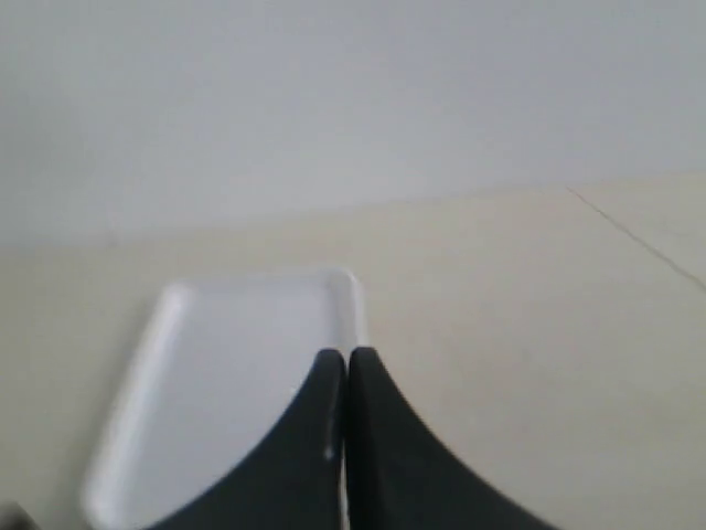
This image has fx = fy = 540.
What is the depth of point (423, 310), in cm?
51.3
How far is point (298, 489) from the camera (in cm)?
6.7
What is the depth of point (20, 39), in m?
0.560
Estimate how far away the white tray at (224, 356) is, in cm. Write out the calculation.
Actual span ≈ 28.5 cm
Opposite edges: (84, 486), (313, 270)
Apparent span = √((313 - 84)² + (486 - 270)²) = 315 px
Depth = focal length × actual span / apparent span = 540 × 28.5 / 315 = 48.9 cm
